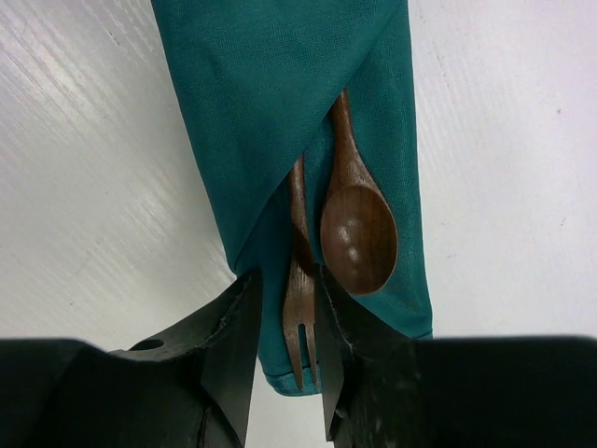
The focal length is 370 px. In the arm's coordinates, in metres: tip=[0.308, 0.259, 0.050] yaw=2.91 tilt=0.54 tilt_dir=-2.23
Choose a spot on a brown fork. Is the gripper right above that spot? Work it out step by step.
Brown fork: at (299, 301)
Going straight down, the gripper lands at: (285, 269)
Offset right in the image ≈ 0.006 m
Offset up in the image ≈ -0.015 m
Image right, in the arm's axes = (cos(yaw), sin(yaw)) = (cos(2.91), sin(2.91)) = (-0.973, 0.230)
Image up, in the arm's axes = (-sin(yaw), cos(yaw)) = (-0.230, -0.973)
Move = offset right * image right + offset up * image up = 0.006 * (-0.973, 0.230) + (-0.015) * (-0.230, -0.973) = (-0.002, 0.016) m
Target = tip + move = (0.308, 0.259) + (-0.002, 0.016) = (0.306, 0.275) m
Length of the move = sqrt((-0.002)^2 + 0.016^2) = 0.016 m
Lined up (within 0.02 m)? 0.016 < 0.02, so yes
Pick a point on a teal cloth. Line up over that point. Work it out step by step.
Teal cloth: at (262, 67)
Going straight down, the gripper lands at: (285, 269)
Offset right in the image ≈ -0.006 m
Offset up in the image ≈ 0.077 m
Image right, in the arm's axes = (cos(yaw), sin(yaw)) = (cos(2.91), sin(2.91)) = (-0.973, 0.230)
Image up, in the arm's axes = (-sin(yaw), cos(yaw)) = (-0.230, -0.973)
Move = offset right * image right + offset up * image up = -0.006 * (-0.973, 0.230) + 0.077 * (-0.230, -0.973) = (-0.012, -0.076) m
Target = tip + move = (0.308, 0.259) + (-0.012, -0.076) = (0.296, 0.183) m
Length of the move = sqrt((-0.012)^2 + (-0.076)^2) = 0.077 m
Lined up already (within 0.02 m)? 0.077 >= 0.02, so no
